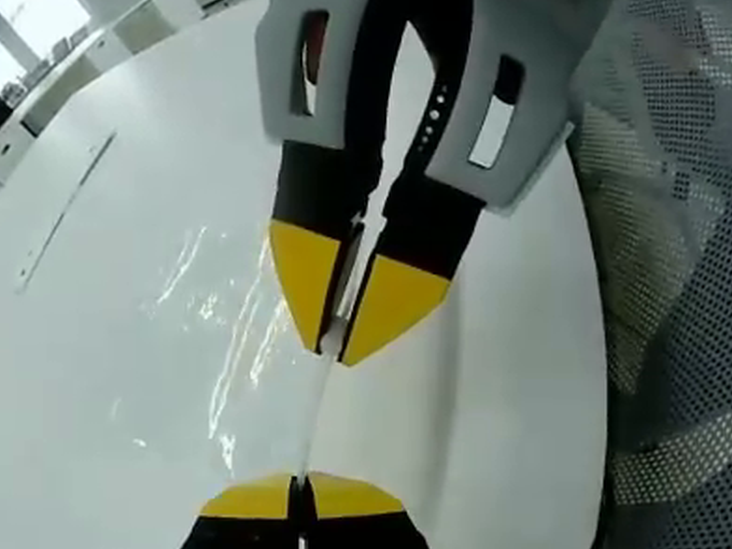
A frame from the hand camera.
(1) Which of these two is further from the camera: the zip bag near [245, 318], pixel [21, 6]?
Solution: pixel [21, 6]
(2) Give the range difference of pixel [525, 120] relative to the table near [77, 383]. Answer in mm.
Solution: -171
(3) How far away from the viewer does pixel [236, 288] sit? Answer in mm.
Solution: 259
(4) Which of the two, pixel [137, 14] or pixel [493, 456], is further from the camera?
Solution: pixel [137, 14]
